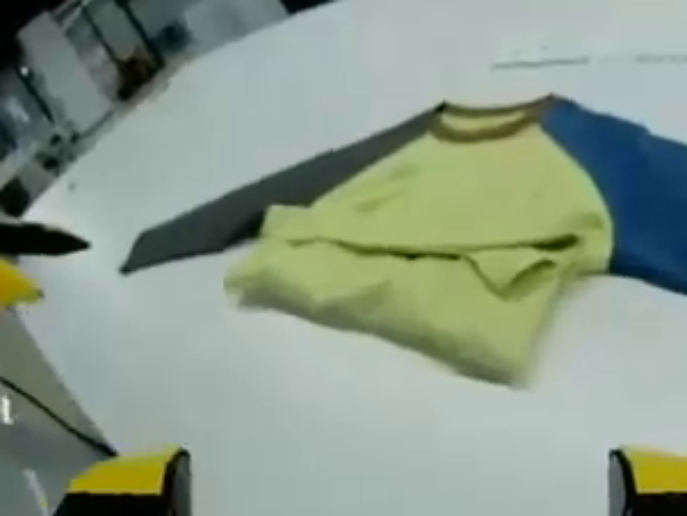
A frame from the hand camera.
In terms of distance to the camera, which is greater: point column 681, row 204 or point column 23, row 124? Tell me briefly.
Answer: I think point column 23, row 124.
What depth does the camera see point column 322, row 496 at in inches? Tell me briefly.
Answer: Its depth is about 10.4 inches.
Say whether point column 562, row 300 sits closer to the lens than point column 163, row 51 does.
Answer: Yes
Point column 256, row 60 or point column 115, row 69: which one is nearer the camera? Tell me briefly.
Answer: Looks like point column 256, row 60.
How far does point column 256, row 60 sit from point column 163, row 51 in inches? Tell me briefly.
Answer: The distance is about 181.4 inches.
